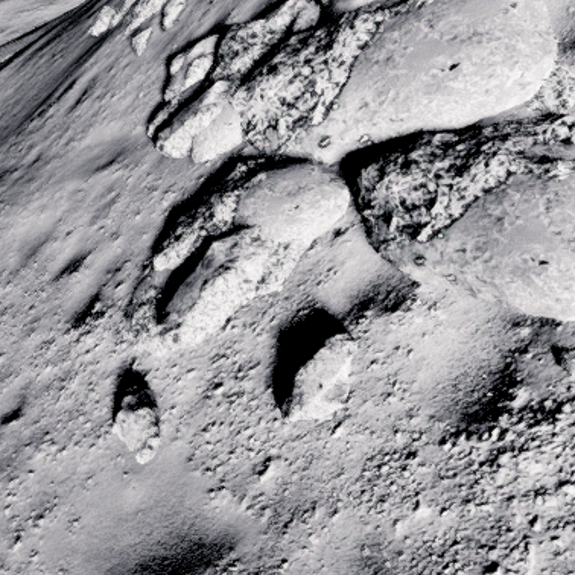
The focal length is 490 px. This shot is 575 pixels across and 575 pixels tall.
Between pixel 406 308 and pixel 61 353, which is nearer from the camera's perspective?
pixel 406 308

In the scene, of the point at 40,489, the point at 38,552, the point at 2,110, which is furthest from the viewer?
the point at 2,110

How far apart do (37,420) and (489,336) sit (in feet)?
13.8

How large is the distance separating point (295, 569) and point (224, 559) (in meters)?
0.52

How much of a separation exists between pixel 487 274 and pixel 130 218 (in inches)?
166

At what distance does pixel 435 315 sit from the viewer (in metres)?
3.51

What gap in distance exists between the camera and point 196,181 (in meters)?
5.64

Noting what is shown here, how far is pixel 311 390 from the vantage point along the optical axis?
133 inches

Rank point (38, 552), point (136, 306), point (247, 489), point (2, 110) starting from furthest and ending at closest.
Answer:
1. point (2, 110)
2. point (136, 306)
3. point (38, 552)
4. point (247, 489)

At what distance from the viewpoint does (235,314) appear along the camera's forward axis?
4282 mm

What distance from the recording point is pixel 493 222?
3.42 meters

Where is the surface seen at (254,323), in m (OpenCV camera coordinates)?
(-0.29, 0.32, 4.13)

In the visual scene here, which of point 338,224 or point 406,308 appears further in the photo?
point 338,224

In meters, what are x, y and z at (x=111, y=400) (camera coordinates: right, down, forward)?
(-1.69, 1.09, 4.38)

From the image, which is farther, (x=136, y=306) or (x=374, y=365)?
(x=136, y=306)

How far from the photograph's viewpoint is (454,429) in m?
3.05

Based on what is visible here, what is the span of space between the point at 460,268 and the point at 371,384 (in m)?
0.94

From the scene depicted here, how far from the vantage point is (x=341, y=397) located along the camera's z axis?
334 cm

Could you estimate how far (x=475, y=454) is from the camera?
9.59ft

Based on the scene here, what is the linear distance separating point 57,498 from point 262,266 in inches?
108

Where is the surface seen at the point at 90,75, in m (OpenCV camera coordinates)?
(-3.90, -4.09, 9.80)

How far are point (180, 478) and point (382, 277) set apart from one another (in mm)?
2191

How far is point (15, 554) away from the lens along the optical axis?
143 inches
